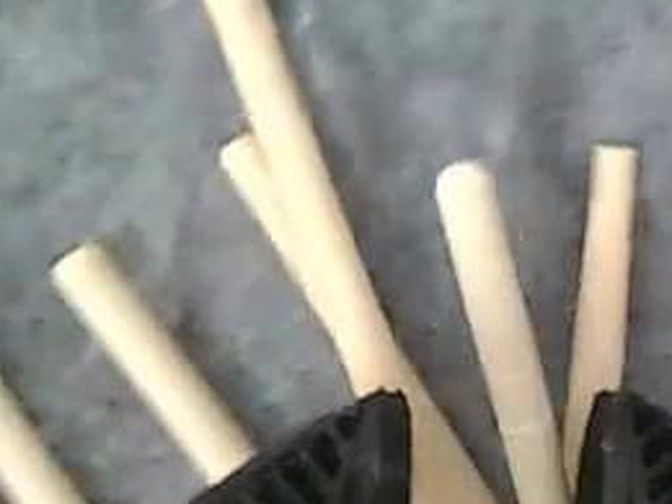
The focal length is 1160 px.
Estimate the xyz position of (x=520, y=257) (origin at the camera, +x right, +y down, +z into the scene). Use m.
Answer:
(0.020, 0.001, 0.127)

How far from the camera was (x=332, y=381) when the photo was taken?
5.25 inches

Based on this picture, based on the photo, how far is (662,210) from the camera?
123mm

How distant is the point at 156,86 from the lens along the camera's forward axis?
12.7 cm

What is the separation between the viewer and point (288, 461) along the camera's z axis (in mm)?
116

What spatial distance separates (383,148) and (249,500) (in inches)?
1.55

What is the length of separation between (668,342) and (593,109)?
0.03m

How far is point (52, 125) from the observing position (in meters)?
0.13

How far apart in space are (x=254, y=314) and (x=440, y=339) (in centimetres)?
2.1

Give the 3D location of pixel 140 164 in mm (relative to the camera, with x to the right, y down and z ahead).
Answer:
(-21, -9, 130)

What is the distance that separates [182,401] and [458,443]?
3.1 centimetres

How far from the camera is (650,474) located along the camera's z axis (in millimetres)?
108

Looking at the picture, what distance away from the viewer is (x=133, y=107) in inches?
5.05

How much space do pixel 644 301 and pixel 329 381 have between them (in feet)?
0.12

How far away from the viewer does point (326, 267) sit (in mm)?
128

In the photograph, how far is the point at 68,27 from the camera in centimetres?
12.7

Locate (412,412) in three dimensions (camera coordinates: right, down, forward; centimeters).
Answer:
(0.9, 1.8, 13.2)
